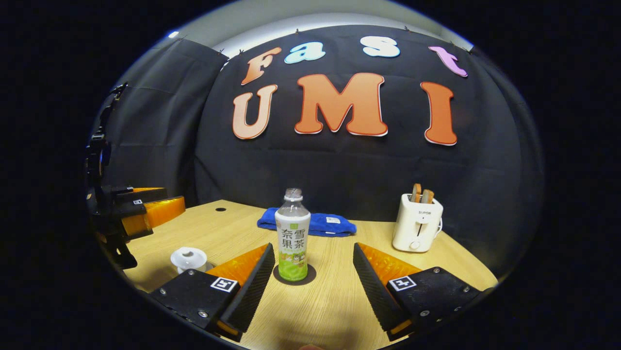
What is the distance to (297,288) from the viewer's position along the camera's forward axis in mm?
210

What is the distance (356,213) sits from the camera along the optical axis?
20.91 inches

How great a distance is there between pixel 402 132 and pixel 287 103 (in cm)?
44.6

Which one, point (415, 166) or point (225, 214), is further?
point (225, 214)

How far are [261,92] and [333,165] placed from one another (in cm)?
52.0

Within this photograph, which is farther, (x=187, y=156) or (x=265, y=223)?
(x=187, y=156)

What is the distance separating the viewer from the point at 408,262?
0.264 m

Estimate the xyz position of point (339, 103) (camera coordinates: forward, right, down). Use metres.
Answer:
(0.472, 0.095, -0.299)

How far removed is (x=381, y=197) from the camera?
488 millimetres

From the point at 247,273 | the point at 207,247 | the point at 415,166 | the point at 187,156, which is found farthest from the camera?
the point at 187,156

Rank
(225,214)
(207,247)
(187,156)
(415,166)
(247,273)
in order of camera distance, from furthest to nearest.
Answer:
1. (187,156)
2. (225,214)
3. (415,166)
4. (207,247)
5. (247,273)

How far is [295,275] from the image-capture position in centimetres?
22.6

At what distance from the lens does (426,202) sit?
32.0cm

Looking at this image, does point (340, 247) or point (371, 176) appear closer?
point (340, 247)

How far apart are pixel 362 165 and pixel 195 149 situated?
3.160 feet

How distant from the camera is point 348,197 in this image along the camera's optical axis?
527 millimetres

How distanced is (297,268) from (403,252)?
28.4 centimetres

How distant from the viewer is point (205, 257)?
0.651ft

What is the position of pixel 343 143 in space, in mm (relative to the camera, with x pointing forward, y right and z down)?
(495, 104, -135)

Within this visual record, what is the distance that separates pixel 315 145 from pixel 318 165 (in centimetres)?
7.9

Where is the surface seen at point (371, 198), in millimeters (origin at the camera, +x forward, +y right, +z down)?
(500, 204, 74)

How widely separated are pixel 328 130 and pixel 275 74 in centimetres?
45.7

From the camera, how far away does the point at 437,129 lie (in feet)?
1.182
